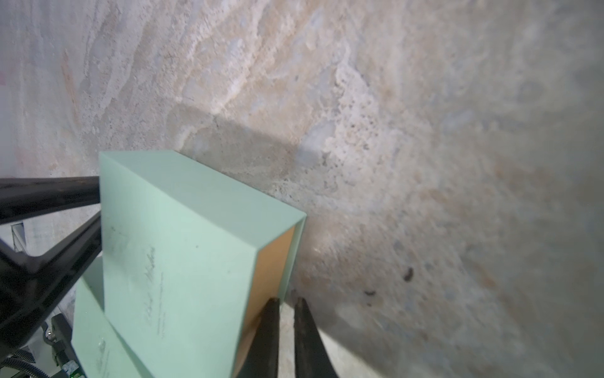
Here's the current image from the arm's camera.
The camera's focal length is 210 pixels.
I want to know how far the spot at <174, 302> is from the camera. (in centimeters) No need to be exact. 9 cm
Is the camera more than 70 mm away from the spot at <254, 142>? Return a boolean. True
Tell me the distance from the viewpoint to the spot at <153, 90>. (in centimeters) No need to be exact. 13 cm
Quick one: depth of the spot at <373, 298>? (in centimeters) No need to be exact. 8 cm
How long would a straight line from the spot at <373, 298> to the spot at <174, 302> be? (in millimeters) 79 mm
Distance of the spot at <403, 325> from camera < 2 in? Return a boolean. False
